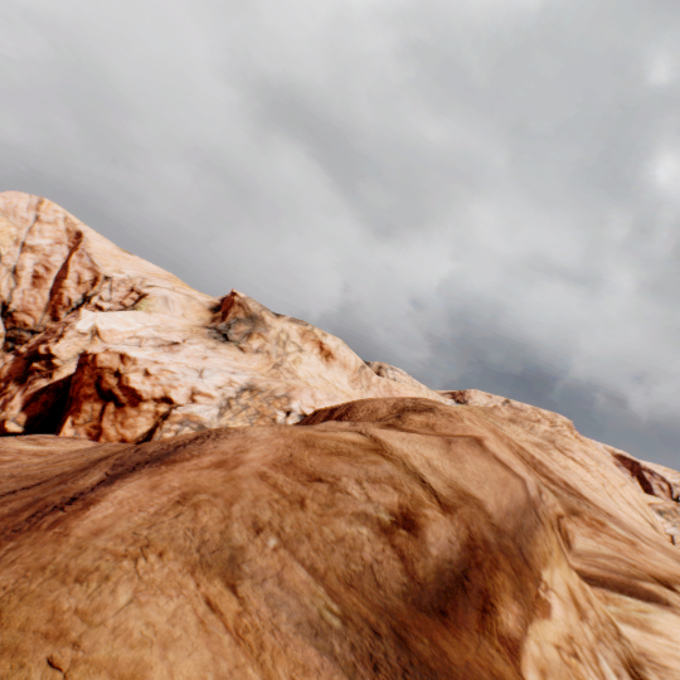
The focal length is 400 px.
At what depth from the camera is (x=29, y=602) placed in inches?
79.9

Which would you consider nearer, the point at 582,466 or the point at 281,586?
the point at 281,586

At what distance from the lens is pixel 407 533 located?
3602mm

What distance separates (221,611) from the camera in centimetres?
226

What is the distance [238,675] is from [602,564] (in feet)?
17.2

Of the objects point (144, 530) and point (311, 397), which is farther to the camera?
point (311, 397)

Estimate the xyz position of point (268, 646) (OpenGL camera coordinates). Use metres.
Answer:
(-0.36, -1.61, -2.22)

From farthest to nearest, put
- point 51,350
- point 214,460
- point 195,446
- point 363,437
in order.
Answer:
point 51,350 → point 363,437 → point 195,446 → point 214,460

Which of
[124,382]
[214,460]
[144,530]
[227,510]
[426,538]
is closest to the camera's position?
[144,530]

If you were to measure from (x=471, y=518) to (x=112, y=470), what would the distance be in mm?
3606

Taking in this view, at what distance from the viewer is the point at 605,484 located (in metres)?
9.82

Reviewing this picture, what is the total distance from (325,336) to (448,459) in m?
35.1

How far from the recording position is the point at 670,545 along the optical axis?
268 inches

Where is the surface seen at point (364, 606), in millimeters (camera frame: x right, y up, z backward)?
(186, -1882, -2928)

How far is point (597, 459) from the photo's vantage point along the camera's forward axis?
11.0 m

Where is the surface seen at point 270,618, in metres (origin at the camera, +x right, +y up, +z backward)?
(-0.40, -1.64, -2.48)

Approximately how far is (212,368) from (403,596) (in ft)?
81.7

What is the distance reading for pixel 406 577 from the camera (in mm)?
3330

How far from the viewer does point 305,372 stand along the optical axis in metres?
34.9

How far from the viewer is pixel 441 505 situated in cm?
399

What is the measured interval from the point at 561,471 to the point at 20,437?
1237 cm

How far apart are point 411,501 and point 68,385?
28.7 m

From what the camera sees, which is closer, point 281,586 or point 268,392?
point 281,586
